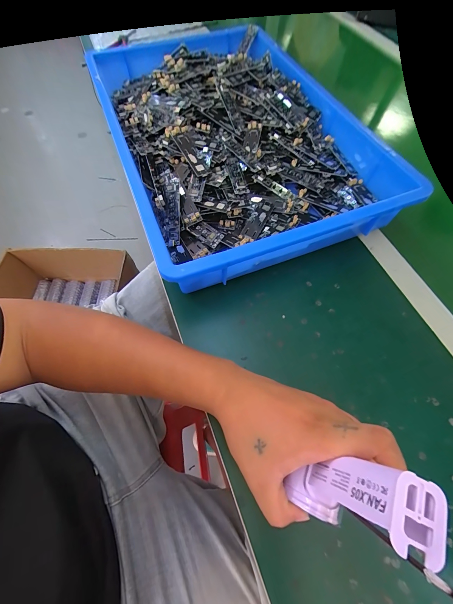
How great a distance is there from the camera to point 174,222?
1.131ft

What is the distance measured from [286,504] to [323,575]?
0.311 ft

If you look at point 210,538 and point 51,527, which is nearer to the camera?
point 51,527

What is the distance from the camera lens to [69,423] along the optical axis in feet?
1.141

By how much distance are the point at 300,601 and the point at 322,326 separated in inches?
10.01

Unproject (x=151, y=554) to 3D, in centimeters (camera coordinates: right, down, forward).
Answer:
(-9.8, 33.1, 32.7)

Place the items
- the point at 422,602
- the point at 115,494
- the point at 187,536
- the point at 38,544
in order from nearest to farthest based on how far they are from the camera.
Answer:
the point at 422,602, the point at 38,544, the point at 115,494, the point at 187,536

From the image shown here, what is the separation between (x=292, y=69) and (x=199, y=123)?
0.258 metres

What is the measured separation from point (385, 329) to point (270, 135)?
0.356m

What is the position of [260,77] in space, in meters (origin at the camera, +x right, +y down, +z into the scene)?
(0.065, -0.433, 0.479)

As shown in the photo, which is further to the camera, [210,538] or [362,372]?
[210,538]

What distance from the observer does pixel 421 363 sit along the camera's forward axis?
298mm

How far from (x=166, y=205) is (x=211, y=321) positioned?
0.178 m

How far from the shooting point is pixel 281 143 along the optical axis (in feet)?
1.406

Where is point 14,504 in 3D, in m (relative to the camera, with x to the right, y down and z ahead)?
(-0.195, 0.186, 0.230)

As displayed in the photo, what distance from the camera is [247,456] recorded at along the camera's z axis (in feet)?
0.670

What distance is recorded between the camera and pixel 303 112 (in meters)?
0.433

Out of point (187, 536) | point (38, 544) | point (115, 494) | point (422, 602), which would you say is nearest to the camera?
point (422, 602)

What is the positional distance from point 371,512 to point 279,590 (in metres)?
0.168

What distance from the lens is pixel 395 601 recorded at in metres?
0.211

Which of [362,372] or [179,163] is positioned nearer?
[362,372]

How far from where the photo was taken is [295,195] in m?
0.395

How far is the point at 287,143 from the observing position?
1.377 ft
